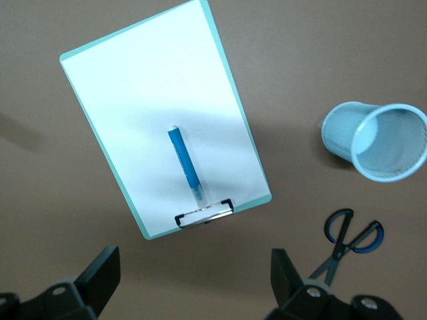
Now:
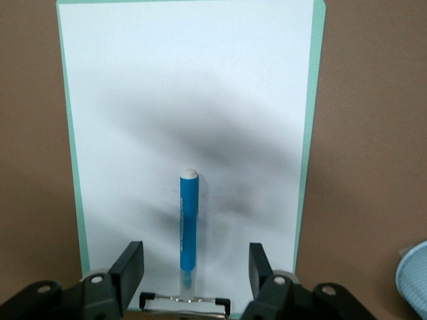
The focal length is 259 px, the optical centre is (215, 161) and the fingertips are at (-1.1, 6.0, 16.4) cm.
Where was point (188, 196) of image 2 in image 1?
[177, 141]
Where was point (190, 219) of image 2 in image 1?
[183, 154]
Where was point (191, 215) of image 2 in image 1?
[183, 152]
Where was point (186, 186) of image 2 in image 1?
[172, 135]
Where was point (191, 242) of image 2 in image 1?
[190, 168]
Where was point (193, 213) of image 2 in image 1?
[184, 150]
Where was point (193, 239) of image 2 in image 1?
[191, 166]
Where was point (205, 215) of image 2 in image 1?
[192, 150]
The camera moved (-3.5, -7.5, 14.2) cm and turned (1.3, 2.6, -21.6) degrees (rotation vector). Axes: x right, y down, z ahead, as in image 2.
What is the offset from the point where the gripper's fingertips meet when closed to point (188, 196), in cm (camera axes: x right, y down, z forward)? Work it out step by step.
In image 1: (177, 141)
Lens distortion: small
With the camera's turn undone = (177, 141) rotated by (-1.3, -2.6, 21.6) degrees = (174, 132)
Parallax in y = 132 - 196 = -64 px
Pixels from centre = 132 - 161 = -29 px
Depth = (focal length · move down - pixels from centre · move ahead) / parallax = (259 · (-7.5) - (-29) · 14.2) / (-64) = (-1942.5 - (-411.8)) / (-64) = -1530.7 / (-64) = 23.9 cm
Right of the camera = (x - centre x) · depth / focal length = (188 - 215) · 23.9 / 259 = -2.5 cm
Down from the camera = (y - centre y) · depth / focal length = (196 - 161) · 23.9 / 259 = 3.2 cm
Offset = (right, down, depth) - fingertips = (-2.5, 3.2, 23.9) - (-1.1, 6.0, 16.4) = (-1.4, -2.8, 7.5) cm
Between the fingers? no
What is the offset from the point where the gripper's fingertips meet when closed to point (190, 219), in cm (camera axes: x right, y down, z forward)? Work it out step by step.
In image 1: (183, 154)
Lens distortion: small
With the camera's turn undone = (183, 154) rotated by (-1.3, -2.6, 21.6) degrees = (175, 146)
Parallax in y = 146 - 219 = -73 px
Pixels from centre = 146 - 161 = -15 px
Depth = (focal length · move down - pixels from centre · move ahead) / parallax = (259 · (-7.5) - (-15) · 14.2) / (-73) = (-1942.5 - (-213)) / (-73) = -1729.5 / (-73) = 23.7 cm
Right of the camera = (x - centre x) · depth / focal length = (190 - 215) · 23.7 / 259 = -2.3 cm
Down from the camera = (y - centre y) · depth / focal length = (219 - 161) · 23.7 / 259 = 5.3 cm
Offset = (right, down, depth) - fingertips = (-2.3, 5.3, 23.7) - (-1.1, 6.0, 16.4) = (-1.2, -0.7, 7.3) cm
Between the fingers? no
